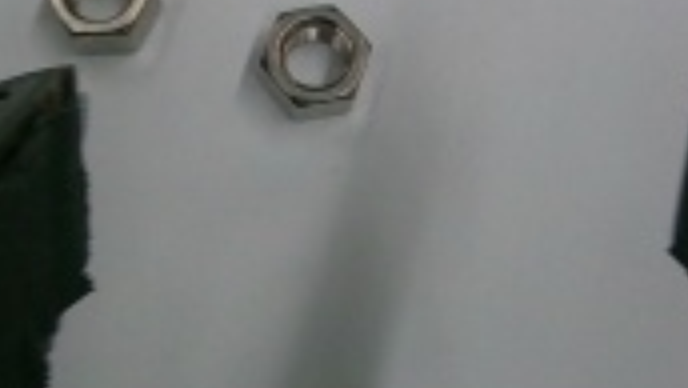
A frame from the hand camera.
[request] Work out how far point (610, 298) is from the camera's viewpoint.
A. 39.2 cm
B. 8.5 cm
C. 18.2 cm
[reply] C. 18.2 cm
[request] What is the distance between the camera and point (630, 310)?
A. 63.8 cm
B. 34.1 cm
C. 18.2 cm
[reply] C. 18.2 cm
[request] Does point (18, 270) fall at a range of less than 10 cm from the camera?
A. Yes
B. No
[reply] A. Yes
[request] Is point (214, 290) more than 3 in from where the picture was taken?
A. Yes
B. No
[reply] A. Yes
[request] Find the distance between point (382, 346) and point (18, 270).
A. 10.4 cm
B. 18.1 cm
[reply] A. 10.4 cm
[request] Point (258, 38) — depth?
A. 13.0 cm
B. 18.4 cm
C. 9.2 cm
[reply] B. 18.4 cm
